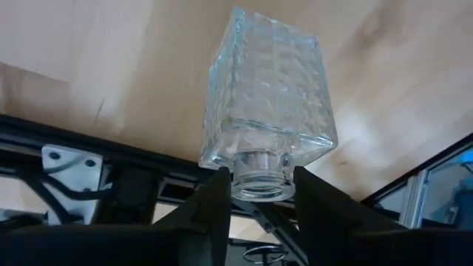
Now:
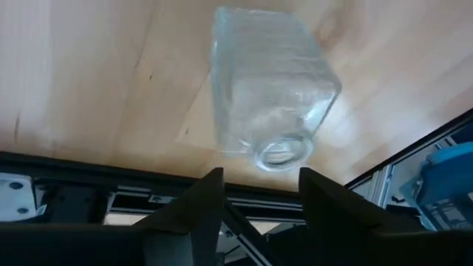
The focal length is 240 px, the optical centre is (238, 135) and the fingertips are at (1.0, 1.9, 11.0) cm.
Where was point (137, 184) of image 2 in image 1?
[187, 172]
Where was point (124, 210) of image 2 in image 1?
[171, 197]
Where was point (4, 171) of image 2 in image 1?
[84, 148]
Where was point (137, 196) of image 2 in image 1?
[184, 185]
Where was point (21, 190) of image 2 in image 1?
[93, 167]
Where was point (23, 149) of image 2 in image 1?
[98, 133]
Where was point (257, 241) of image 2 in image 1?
[295, 236]
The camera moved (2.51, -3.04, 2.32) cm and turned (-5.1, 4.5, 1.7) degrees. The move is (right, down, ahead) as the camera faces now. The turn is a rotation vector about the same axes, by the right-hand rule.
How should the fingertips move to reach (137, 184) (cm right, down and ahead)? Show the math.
Same point in image 1: (187, 172)
Lens distortion: small
Corrected for the turn = (187, 172) rotated by (5.1, -4.5, -1.7) degrees = (168, 153)
Parallax in x = 168 − 137 = 31 px
Pixels from centre = 168 − 238 = -70 px
Depth = (focal length × move right − pixels from centre × move ahead) / parallax = (240 × 2.51 − (-70) × 2.32) / 31 = (602.4 − (-162.4)) / 31 = 764.8 / 31 = 24.7 cm
Right of the camera = (x − centre x) × depth / focal length = (137 − 238) × 24.7 / 240 = -10.4 cm
Down from the camera = (y − centre y) × depth / focal length = (184 − 135) × 24.7 / 240 = 5.0 cm
Offset = (right, down, depth) − fingertips = (-10.4, 5.0, 24.7) − (1.0, 1.9, 11.0) = (-11.4, 3.1, 13.7) cm
Between the fingers? no
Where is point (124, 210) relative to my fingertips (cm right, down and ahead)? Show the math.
Same point in image 1: (171, 197)
Lens distortion: small
Corrected for the turn = (171, 197) rotated by (5.1, -4.5, -1.7) degrees = (153, 178)
Parallax in y = 178 − 210 = -32 px
Pixels from centre = 178 − 135 = 43 px
Depth = (focal length × move down − pixels from centre × move ahead) / parallax = (240 × (-3.04) − 43 × 2.32) / (-32) = (-729.6 − 99.76) / (-32) = -829.36 / (-32) = 25.9 cm
Right of the camera = (x − centre x) × depth / focal length = (124 − 238) × 25.9 / 240 = -12.3 cm
Down from the camera = (y − centre y) × depth / focal length = (210 − 135) × 25.9 / 240 = 8.1 cm
Offset = (right, down, depth) − fingertips = (-12.3, 8.1, 25.9) − (1.0, 1.9, 11.0) = (-13.3, 6.2, 14.9) cm
Between the fingers? no
